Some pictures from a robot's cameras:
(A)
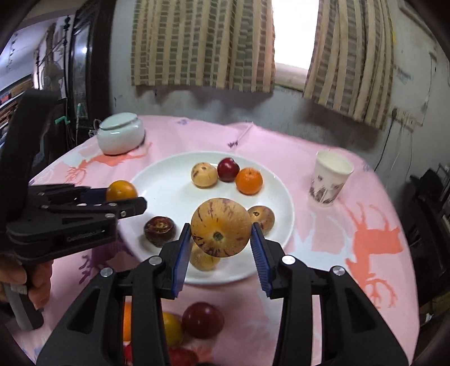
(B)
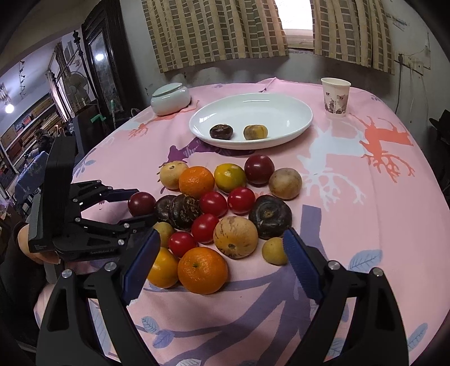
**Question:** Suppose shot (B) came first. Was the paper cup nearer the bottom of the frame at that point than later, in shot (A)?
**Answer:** no

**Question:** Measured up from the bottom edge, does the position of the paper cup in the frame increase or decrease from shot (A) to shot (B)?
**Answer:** increase

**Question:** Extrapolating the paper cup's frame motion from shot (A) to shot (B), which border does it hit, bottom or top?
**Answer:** top

